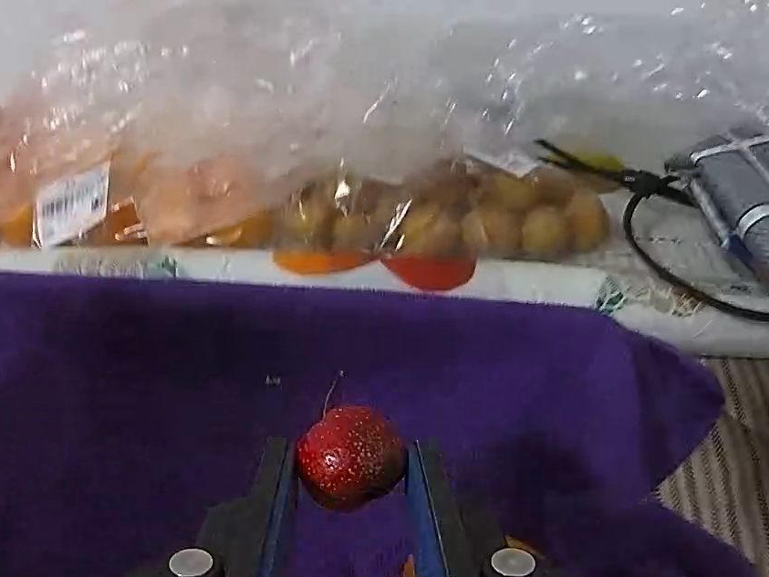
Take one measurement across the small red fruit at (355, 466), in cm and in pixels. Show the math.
True span: about 2.1 cm
Endpoints: (326, 412), (373, 498)
Span in pixels = sqrt((373 - 326)^2 + (498 - 412)^2) = 98 px
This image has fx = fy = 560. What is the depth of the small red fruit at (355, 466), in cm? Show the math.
Distance from the camera = focal length * true span / span in pixels = 560 * 2.1 / 98 = 12.0 cm
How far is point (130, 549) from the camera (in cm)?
17.0
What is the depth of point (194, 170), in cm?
26.3
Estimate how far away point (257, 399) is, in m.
0.209
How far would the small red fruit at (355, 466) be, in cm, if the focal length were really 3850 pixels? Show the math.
Distance from the camera = focal length * true span / span in pixels = 3850 * 2.1 / 98 = 82.5 cm
